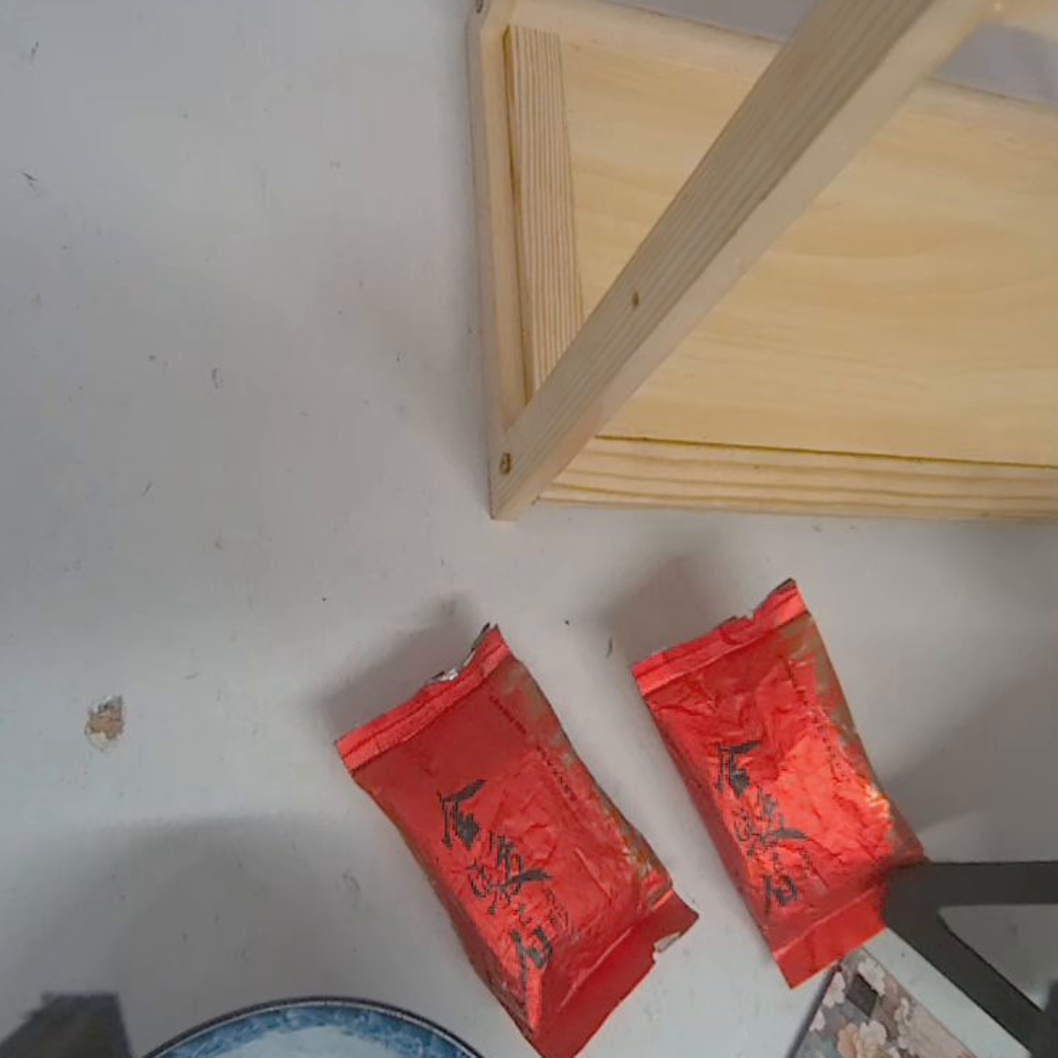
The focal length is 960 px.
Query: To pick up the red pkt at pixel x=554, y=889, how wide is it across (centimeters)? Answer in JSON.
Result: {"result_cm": 5.0}
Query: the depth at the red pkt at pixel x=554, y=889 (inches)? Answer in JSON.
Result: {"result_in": 10.2}
